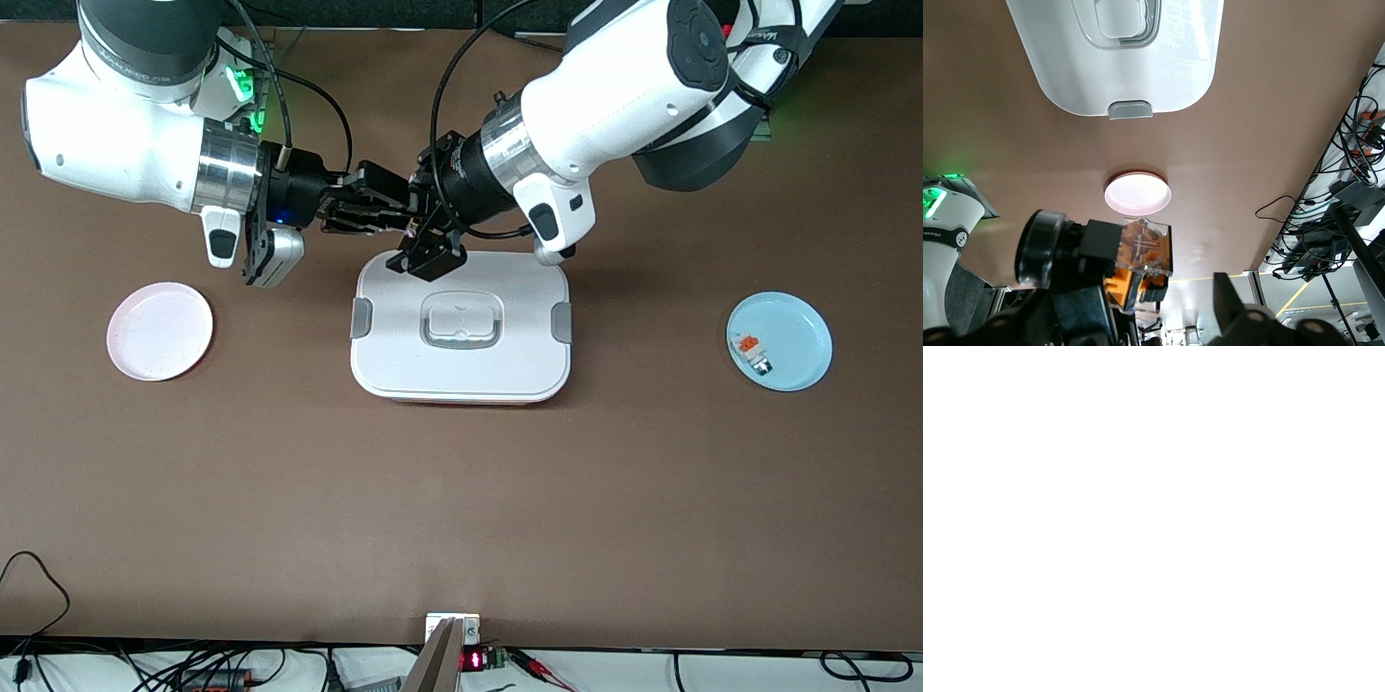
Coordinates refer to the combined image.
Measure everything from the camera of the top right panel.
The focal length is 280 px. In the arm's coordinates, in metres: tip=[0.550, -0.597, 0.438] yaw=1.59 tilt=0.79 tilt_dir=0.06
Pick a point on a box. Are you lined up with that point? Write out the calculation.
Box: at (1115, 54)
Going straight down, the gripper lands at: (1138, 275)
Gap right in the image ≈ -0.026 m
Gap up in the image ≈ -0.001 m
Image right, in the arm's axes = (cos(yaw), sin(yaw)) = (cos(1.59), sin(1.59)) = (-0.019, 1.000)
Image up, in the arm's axes = (-sin(yaw), cos(yaw)) = (-1.000, -0.019)
Move = gap right × image right + gap up × image up = -0.026 × (-0.019, 1.000) + (-0.001) × (-1.000, -0.019) = (0.001, -0.026) m
New position = tip + move = (0.550, -0.597) + (0.001, -0.026) = (0.551, -0.623) m
Distance to move = √(0.001² + (-0.026)²) = 0.026 m
Lined up (within 0.02 m)? 0.026 ≥ 0.02, so no
